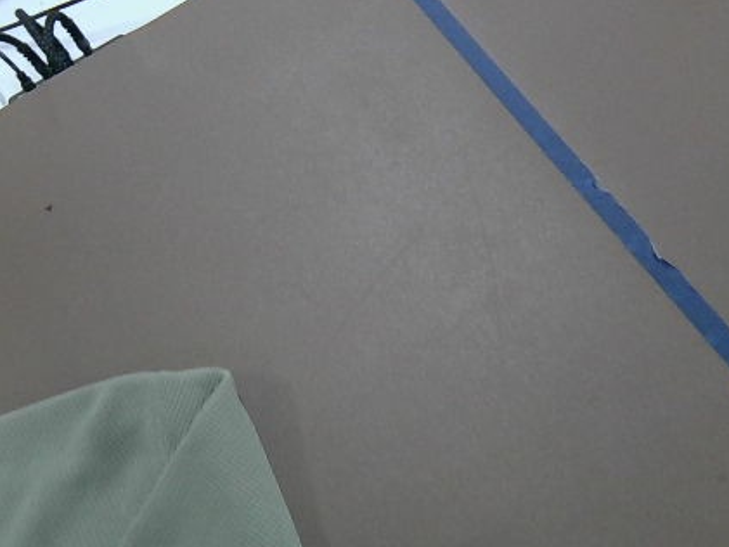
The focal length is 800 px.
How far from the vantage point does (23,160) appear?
0.418m

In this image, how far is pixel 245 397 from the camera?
332 mm

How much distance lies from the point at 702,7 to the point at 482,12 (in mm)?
101

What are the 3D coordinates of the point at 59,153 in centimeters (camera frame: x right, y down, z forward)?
(-15.7, -6.2, 41.6)

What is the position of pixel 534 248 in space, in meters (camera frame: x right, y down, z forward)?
(0.071, -0.010, 0.337)

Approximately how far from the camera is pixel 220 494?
310mm

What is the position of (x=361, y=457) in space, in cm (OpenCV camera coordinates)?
(-0.1, 7.2, 31.0)

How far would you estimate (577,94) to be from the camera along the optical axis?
1.210 ft

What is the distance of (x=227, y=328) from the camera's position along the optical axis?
0.349m

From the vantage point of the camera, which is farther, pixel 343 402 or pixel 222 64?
pixel 222 64

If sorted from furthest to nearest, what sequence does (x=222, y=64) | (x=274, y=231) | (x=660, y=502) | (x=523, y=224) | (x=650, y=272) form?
(x=222, y=64) → (x=274, y=231) → (x=523, y=224) → (x=650, y=272) → (x=660, y=502)

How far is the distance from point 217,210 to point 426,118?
0.352 ft

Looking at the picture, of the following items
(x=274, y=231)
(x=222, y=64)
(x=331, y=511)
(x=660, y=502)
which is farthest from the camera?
(x=222, y=64)

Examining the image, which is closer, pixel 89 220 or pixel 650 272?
pixel 650 272

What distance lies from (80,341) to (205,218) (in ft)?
0.262

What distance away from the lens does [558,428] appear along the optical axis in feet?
0.984

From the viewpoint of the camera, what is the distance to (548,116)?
1.202ft

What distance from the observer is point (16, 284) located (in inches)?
15.06

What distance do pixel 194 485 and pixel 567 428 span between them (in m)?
0.147

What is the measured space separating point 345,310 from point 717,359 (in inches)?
5.82

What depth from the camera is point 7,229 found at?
0.400 m

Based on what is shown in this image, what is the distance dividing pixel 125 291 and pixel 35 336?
0.046 meters

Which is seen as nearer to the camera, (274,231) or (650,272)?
(650,272)
